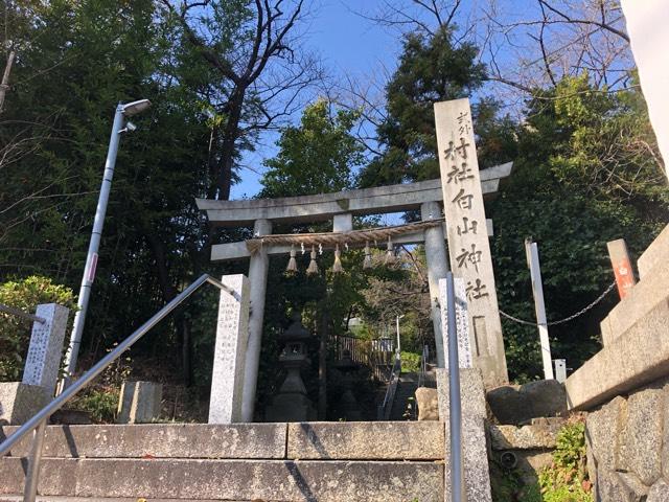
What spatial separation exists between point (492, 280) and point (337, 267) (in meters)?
2.48

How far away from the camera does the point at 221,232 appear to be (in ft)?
38.4

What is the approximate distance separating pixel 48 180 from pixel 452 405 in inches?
372

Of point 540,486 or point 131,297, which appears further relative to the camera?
point 131,297

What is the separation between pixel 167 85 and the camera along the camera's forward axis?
1202 cm

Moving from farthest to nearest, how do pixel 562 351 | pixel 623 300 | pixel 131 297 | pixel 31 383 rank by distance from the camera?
pixel 131 297 → pixel 562 351 → pixel 31 383 → pixel 623 300

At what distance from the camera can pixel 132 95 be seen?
11.3 m

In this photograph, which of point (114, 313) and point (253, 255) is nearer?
point (253, 255)

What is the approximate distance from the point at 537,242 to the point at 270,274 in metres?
5.57

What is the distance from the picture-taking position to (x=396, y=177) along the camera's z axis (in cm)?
1291

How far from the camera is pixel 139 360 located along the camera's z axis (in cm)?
1098

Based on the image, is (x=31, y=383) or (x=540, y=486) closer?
(x=540, y=486)

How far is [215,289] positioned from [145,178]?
3.29 metres

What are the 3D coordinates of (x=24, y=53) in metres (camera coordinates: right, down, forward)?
(-6.15, -3.91, 9.81)

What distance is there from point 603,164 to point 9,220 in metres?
12.1

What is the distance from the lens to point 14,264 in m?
8.81

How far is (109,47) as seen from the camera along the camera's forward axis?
1073cm

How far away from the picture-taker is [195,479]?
357cm

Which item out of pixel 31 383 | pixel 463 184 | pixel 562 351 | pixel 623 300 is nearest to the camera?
pixel 623 300

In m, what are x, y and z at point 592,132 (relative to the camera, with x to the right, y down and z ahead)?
(5.75, -2.65, 11.03)

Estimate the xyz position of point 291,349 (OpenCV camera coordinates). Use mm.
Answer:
(-974, 2218, 11102)

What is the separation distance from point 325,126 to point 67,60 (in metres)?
5.96

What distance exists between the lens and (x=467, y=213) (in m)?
7.38
